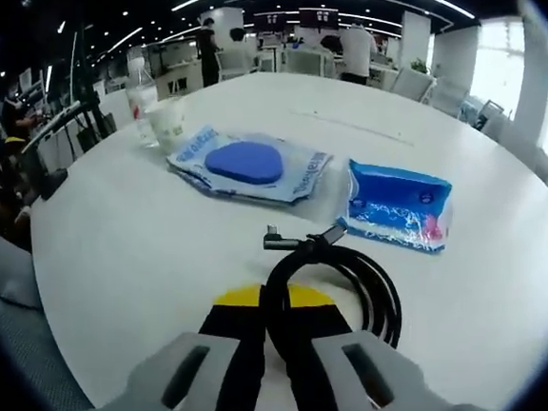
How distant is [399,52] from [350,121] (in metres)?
5.493

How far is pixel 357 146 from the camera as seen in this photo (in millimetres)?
311

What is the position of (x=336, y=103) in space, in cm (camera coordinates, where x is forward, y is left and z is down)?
(48.9, -17.4, -28.4)

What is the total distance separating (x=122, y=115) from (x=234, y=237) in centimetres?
204.2

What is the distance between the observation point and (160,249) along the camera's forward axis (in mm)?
173

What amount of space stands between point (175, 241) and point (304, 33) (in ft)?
11.254

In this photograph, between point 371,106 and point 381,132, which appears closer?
point 381,132

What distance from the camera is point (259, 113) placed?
419 mm

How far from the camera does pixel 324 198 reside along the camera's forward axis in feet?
0.726

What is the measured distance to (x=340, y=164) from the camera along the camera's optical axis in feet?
0.888

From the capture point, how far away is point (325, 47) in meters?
1.638

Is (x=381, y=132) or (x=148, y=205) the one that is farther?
(x=381, y=132)

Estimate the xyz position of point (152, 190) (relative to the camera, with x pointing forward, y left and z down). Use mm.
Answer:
(238, 165, -19)

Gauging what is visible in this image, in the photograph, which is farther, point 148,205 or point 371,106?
point 371,106

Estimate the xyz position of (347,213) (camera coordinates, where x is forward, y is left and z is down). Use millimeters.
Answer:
(187, -72, 8)

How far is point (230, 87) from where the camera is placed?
0.655m

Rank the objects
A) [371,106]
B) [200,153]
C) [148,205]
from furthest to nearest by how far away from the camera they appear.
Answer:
1. [371,106]
2. [200,153]
3. [148,205]

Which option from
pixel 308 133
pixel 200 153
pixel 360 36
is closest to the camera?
pixel 200 153

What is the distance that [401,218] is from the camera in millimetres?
184

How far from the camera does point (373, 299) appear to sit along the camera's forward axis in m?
0.128

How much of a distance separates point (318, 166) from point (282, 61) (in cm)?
386.9

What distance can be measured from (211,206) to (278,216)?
0.244ft

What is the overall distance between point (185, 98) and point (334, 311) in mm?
743
